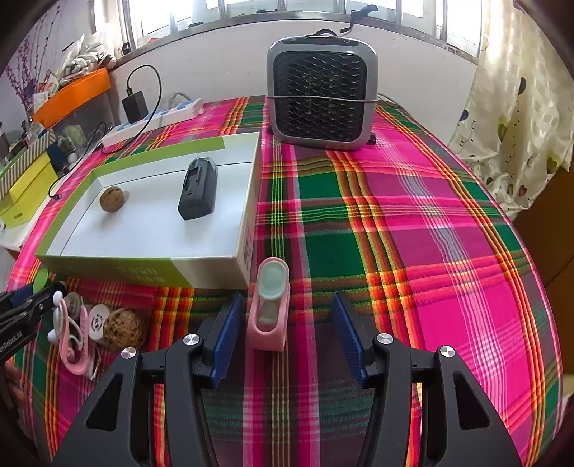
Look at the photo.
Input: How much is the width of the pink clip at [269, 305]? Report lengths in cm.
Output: Looks like 1.8 cm.
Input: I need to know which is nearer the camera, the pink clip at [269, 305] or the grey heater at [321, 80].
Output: Looks like the pink clip.
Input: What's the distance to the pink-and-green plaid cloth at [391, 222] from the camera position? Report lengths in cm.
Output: Its depth is about 16.2 cm.
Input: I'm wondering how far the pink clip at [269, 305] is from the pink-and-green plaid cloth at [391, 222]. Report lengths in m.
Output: They're about 0.118 m apart.
